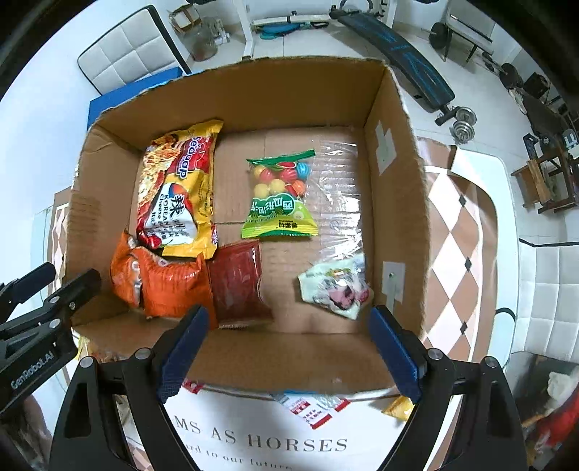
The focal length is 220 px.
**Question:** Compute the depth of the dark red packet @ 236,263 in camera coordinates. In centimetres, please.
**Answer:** 22.0 centimetres.

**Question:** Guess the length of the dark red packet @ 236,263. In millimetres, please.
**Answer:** 88 millimetres.

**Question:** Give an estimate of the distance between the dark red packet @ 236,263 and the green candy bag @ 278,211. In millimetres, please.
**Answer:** 68 millimetres.

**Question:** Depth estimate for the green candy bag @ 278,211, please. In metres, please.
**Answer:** 0.199 metres.

